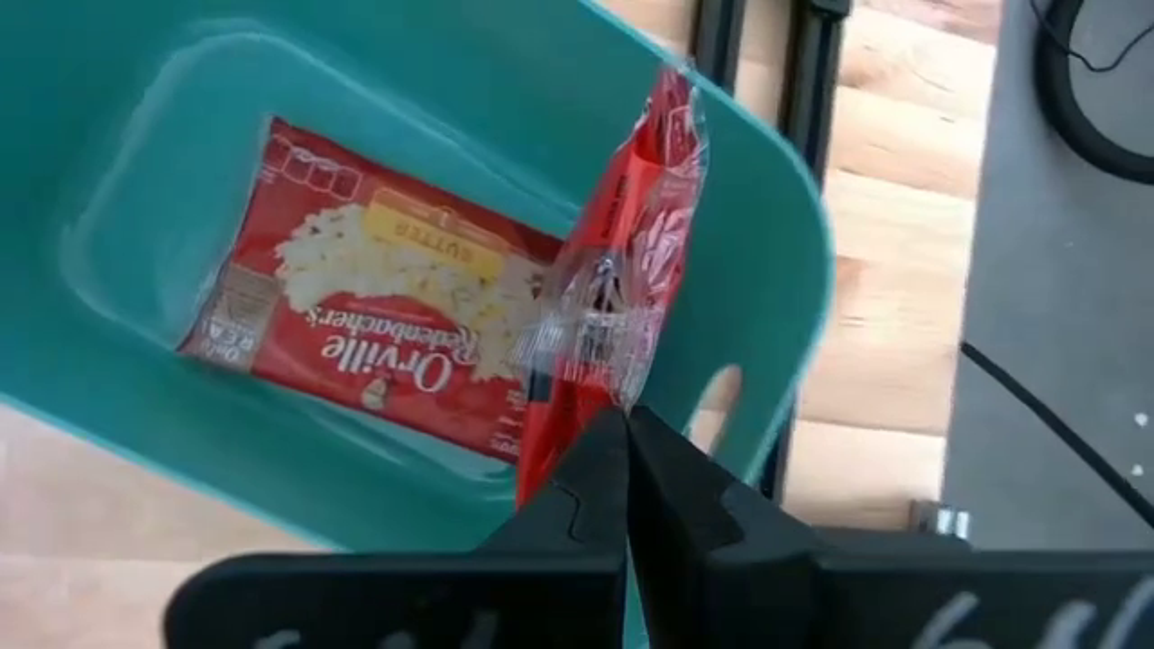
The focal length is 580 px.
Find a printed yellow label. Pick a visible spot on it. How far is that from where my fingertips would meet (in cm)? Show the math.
Where the fingertips would meet: pixel (630, 427), depth: about 10.9 cm
Printed yellow label: pixel (399, 228), depth: about 25.6 cm
Ahead = object depth - fingertip depth = 25.6 - 10.9 = 14.7 cm
Right of the fingertips: about -8.7 cm
Down from the fingertips: about -6.2 cm
Straight-line distance = sqrt(ahead^2 + right^2 + down^2) = sqrt(14.7^2 + (-8.7)^2 + (-6.2)^2) = 18.2 cm
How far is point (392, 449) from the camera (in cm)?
26.1
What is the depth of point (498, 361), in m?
0.264
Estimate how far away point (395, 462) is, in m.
0.260
